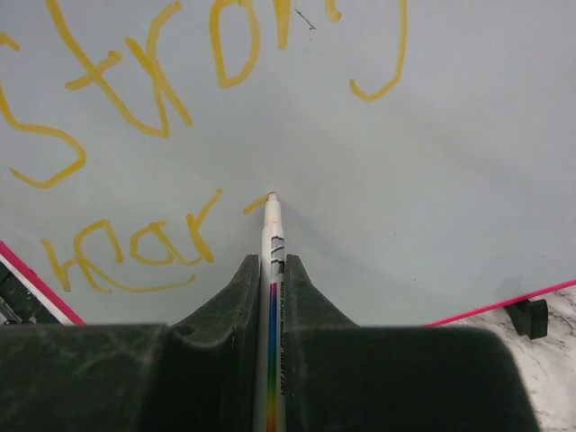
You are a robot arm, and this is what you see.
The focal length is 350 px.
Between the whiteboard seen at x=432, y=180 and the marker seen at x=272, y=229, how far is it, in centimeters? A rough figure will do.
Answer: Around 10 cm.
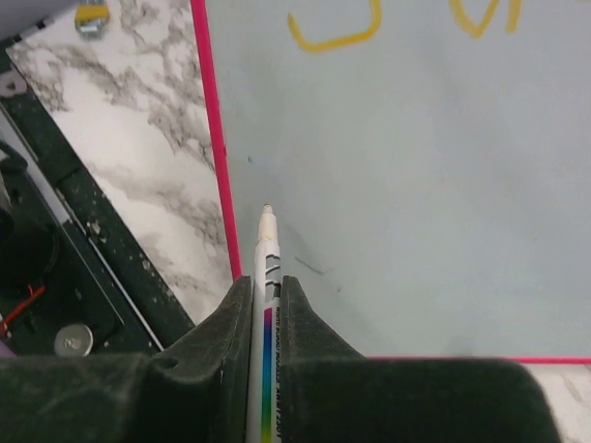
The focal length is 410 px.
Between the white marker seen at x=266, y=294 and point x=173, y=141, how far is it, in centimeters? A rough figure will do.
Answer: Around 27 cm.
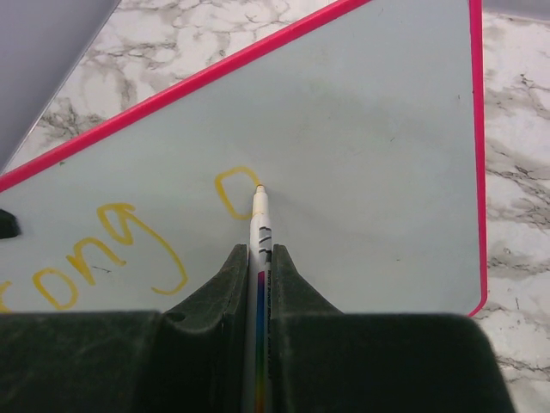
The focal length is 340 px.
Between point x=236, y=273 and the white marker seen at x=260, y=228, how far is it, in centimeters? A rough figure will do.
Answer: Around 4 cm.
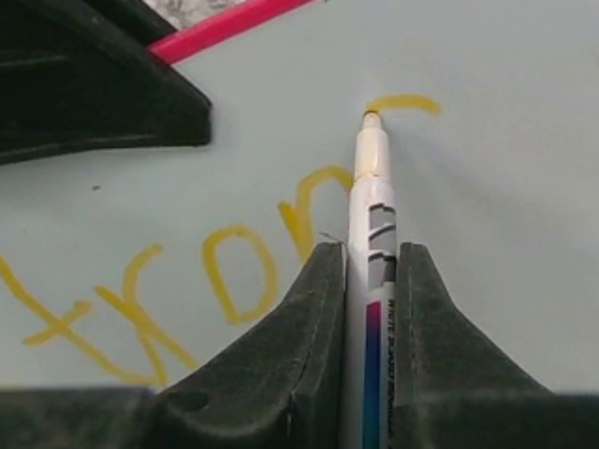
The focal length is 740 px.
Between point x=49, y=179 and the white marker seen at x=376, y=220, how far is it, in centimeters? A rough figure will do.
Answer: Around 9 cm.
